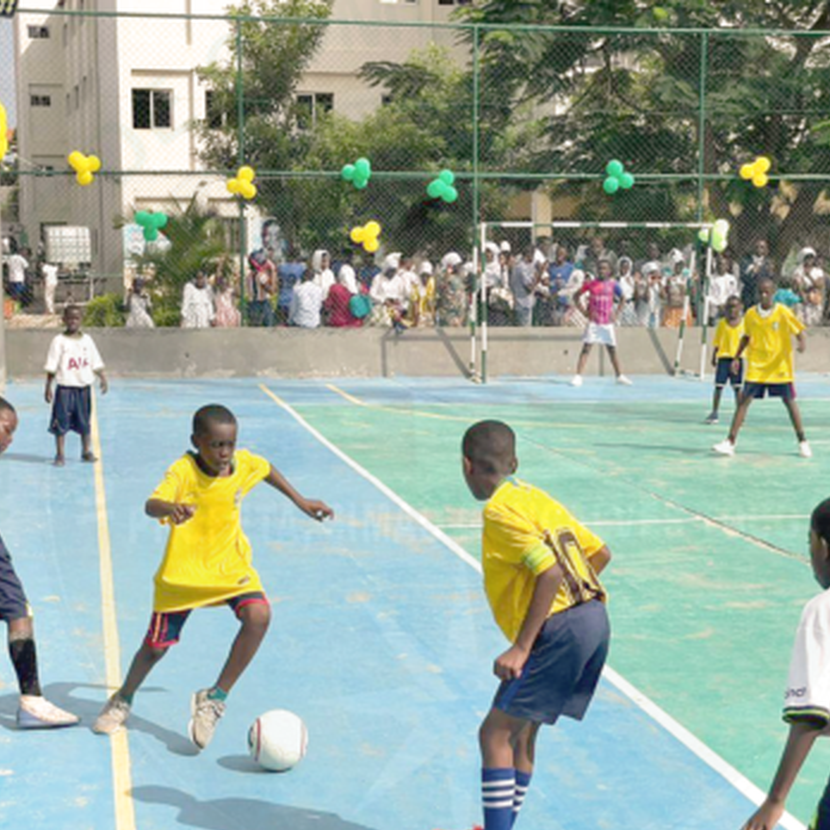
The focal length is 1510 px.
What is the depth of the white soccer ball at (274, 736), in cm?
626.6
